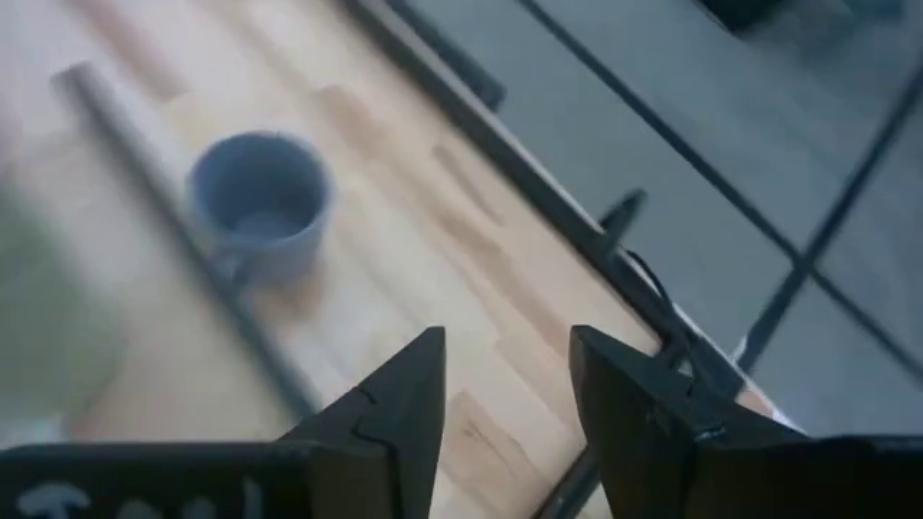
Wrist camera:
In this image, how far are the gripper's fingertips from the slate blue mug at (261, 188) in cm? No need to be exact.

About 31 cm straight-line.

